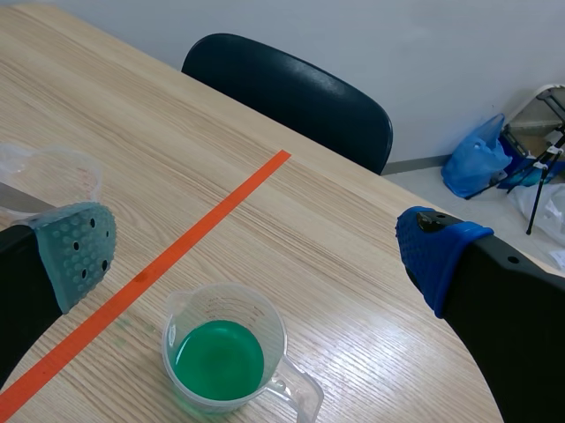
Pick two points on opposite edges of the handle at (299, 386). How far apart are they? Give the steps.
Real size: about 3.2 cm
Edges: (285, 401), (310, 376)
Size in the image = sqrt((310 - 285)^2 + (401 - 376)^2) = 35 px
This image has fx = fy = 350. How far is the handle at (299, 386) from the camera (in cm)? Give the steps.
Depth = focal length * real size / size in the image = 350 * 3.2 / 35 = 32.0 cm
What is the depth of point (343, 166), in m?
0.58
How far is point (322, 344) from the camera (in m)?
0.36
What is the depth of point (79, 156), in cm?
35.6
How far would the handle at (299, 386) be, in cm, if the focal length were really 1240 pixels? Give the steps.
Depth = focal length * real size / size in the image = 1240 * 3.2 / 35 = 113.4 cm
